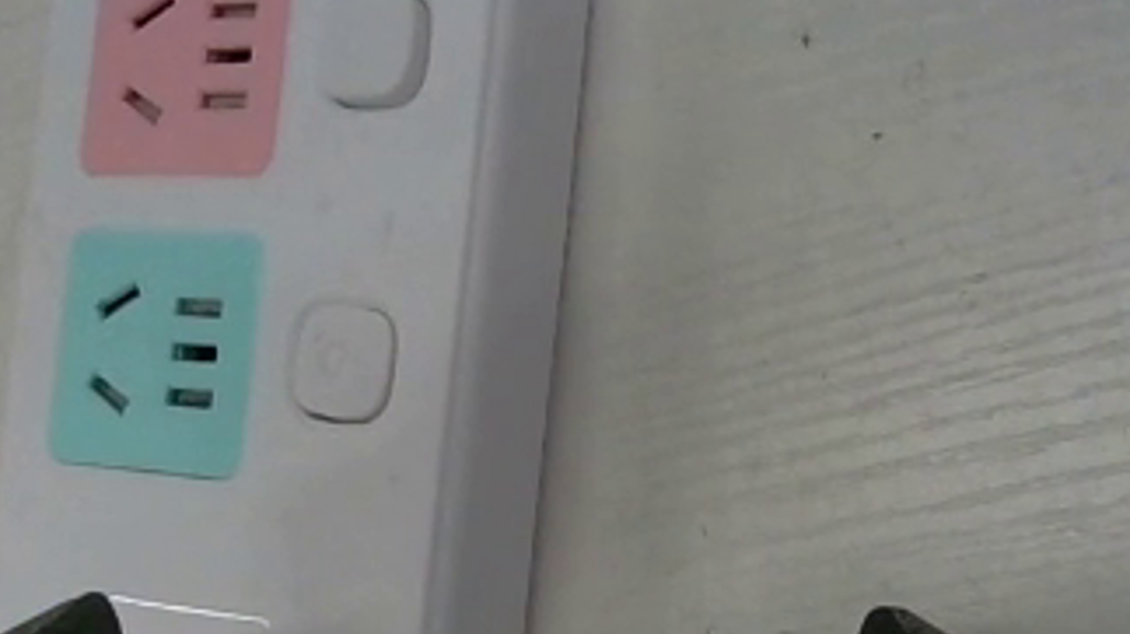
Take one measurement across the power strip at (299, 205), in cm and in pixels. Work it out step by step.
True size: about 8.0 cm
Edges: (36, 178), (565, 233)
Apparent size = sqrt((565 - 36)^2 + (233 - 178)^2) = 532 px
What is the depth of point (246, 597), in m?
0.18
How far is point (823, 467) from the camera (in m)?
0.18
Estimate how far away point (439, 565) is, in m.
0.17
